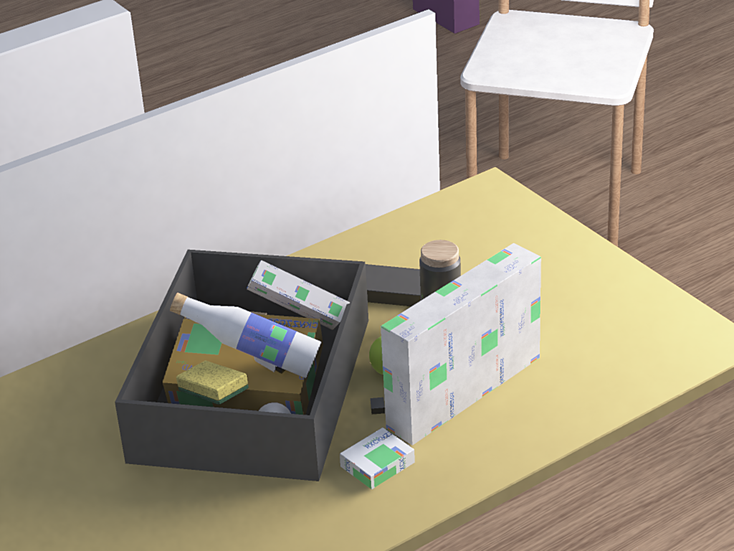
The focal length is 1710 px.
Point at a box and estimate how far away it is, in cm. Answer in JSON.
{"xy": [377, 458], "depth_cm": 253.4}
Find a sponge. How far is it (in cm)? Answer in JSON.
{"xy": [212, 382], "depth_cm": 256.5}
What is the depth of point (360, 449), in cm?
255.2
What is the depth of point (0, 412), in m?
2.706
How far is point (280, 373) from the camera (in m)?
2.631
